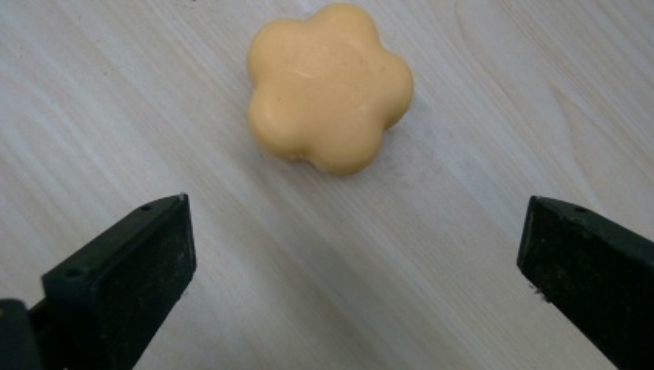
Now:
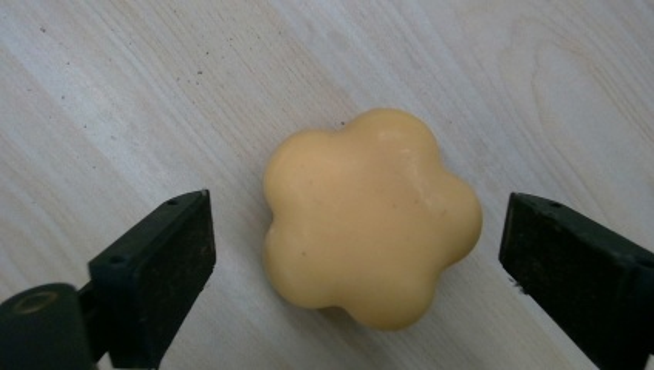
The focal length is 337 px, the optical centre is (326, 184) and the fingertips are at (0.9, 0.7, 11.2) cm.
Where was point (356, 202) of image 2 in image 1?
[317, 61]
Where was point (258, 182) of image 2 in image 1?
[241, 84]
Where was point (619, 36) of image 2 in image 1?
out of view
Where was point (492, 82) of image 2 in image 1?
[424, 9]
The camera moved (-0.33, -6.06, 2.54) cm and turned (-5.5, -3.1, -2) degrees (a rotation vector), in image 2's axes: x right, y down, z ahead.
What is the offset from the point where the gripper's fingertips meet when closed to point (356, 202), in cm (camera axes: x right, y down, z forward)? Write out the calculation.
Match in image 1: (317, 61)
Lens distortion: small
Corrected for the turn = (317, 61) rotated by (5.5, 3.1, 2) degrees = (340, 23)
Parallax in y = 23 - 202 = -179 px
Pixels from centre = 23 - 184 = -161 px
Depth = (focal length · move down - pixels from centre · move ahead) / parallax = (337 · (-6.06) - (-161) · 2.54) / (-179) = (-2042.22 - (-408.94)) / (-179) = -1633.28 / (-179) = 9.1 cm
Right of the camera = (x - centre x) · depth / focal length = (356 - 326) · 9.1 / 337 = 0.8 cm
Down from the camera = (y - centre y) · depth / focal length = (202 - 184) · 9.1 / 337 = 0.5 cm
From the fingertips = (right, down, depth) - fingertips = (0.8, 0.5, 9.1) - (0.9, 0.7, 11.2) = (-0.1, -0.2, -2.1) cm
Between the fingers? yes
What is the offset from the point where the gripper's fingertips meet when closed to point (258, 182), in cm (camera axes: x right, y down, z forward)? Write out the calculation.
Match in image 1: (241, 84)
Lens distortion: small
Corrected for the turn = (241, 84) rotated by (5.5, 3.1, 2) degrees = (262, 46)
Parallax in y = 46 - 182 = -136 px
Pixels from centre = 46 - 184 = -138 px
Depth = (focal length · move down - pixels from centre · move ahead) / parallax = (337 · (-6.06) - (-138) · 2.54) / (-136) = (-2042.22 - (-350.52)) / (-136) = -1691.7 / (-136) = 12.4 cm
Right of the camera = (x - centre x) · depth / focal length = (258 - 326) · 12.4 / 337 = -2.5 cm
Down from the camera = (y - centre y) · depth / focal length = (182 - 184) · 12.4 / 337 = -0.1 cm
From the fingertips = (right, down, depth) - fingertips = (-2.5, -0.1, 12.4) - (0.9, 0.7, 11.2) = (-3.4, -0.8, 1.2) cm
Between the fingers? maybe
